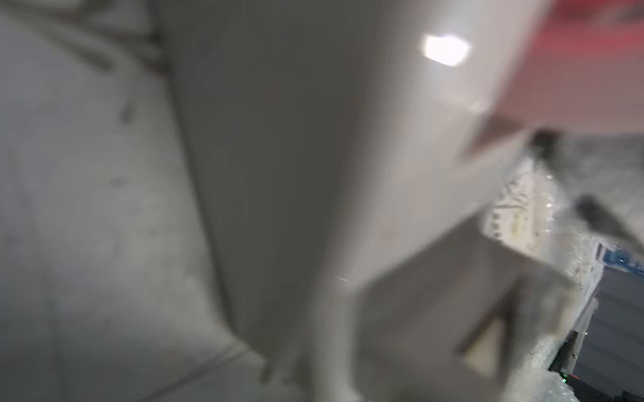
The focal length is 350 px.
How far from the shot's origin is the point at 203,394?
0.07 m

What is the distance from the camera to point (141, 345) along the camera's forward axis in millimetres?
56

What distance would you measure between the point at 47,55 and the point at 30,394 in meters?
0.04

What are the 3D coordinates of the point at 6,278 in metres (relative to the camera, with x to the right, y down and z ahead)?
(-0.036, 0.008, 0.043)

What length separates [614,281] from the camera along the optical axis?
1.997 ft

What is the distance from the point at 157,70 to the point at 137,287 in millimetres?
29

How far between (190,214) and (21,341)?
0.95 inches

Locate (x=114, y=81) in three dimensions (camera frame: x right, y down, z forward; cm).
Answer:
(-2.5, -1.3, 4.5)

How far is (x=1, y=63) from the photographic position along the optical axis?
0.126 feet

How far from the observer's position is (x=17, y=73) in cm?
3.9

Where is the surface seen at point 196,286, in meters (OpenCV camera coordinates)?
(-0.021, 0.013, 0.060)

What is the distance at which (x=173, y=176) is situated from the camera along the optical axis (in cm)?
5.3

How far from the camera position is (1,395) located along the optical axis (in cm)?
4.6

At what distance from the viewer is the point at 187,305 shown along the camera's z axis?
0.196 feet

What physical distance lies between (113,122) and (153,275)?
0.84 inches

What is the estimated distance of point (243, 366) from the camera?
0.07 m
